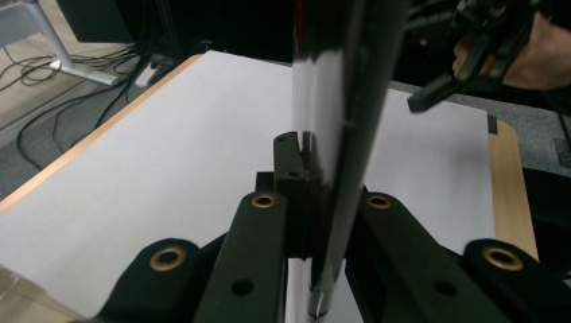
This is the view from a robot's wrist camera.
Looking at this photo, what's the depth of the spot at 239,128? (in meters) Approx. 0.421 meters
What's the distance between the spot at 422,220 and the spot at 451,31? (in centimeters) Approx. 19.3 centimeters
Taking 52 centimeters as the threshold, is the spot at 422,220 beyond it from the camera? No
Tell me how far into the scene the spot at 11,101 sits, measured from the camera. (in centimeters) Approx. 155.9 centimeters
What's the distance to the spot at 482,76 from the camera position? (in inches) Approx. 9.7 inches
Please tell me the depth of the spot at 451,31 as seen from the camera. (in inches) Approx. 11.0 inches
